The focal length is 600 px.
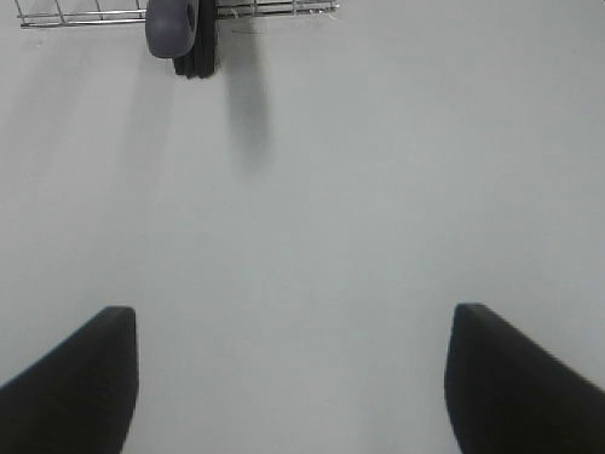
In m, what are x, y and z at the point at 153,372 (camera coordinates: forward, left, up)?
(0.364, 0.088, -0.086)

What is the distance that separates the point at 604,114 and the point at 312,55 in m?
0.244

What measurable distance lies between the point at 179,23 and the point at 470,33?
309 mm

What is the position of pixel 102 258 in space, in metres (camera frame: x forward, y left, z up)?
(0.411, 0.136, -0.021)

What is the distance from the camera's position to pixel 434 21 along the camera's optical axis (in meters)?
0.559

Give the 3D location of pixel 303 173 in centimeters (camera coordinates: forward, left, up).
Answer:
(45.2, 0.0, 4.0)

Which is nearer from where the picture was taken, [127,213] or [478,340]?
[478,340]

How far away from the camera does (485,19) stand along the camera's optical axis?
1.834 ft

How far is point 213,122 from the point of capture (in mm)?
485

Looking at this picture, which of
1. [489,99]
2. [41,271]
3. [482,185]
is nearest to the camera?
[41,271]

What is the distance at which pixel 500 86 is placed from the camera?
50.5 cm

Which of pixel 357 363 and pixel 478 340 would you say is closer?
pixel 478 340

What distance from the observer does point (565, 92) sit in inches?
19.67

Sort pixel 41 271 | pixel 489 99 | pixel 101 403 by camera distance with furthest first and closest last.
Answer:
pixel 489 99
pixel 41 271
pixel 101 403

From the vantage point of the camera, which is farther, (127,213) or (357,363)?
(127,213)

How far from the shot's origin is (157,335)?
0.377 m

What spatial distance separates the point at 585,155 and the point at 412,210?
0.469ft

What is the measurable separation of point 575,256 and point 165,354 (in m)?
0.271

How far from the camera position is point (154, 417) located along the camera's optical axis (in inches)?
13.74

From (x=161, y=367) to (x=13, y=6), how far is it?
0.420m

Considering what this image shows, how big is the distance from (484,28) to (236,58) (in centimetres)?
22.9

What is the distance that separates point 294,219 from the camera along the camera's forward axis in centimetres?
42.7

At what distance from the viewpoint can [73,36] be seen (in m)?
0.554
